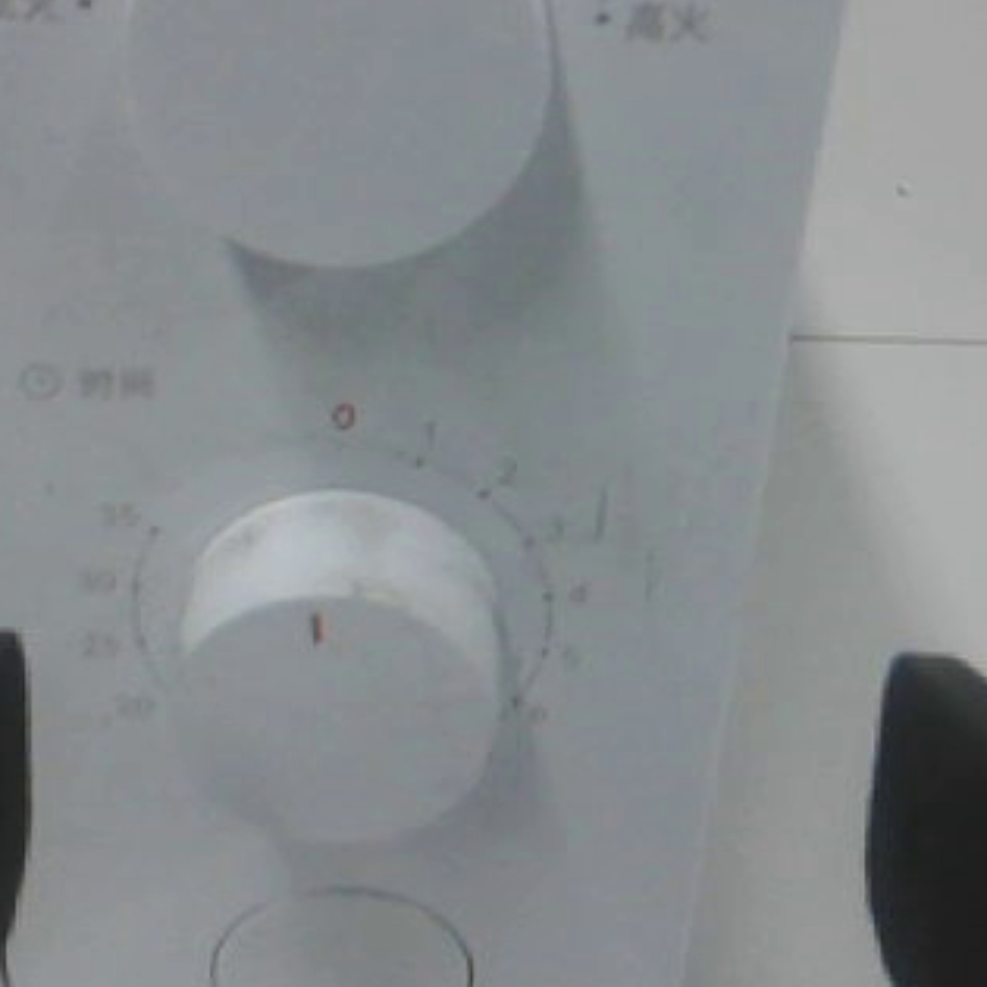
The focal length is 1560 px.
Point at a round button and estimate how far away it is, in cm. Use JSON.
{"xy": [346, 976], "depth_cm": 19.3}
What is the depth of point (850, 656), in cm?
29.9
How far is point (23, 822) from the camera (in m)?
0.12
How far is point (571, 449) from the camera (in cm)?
15.9
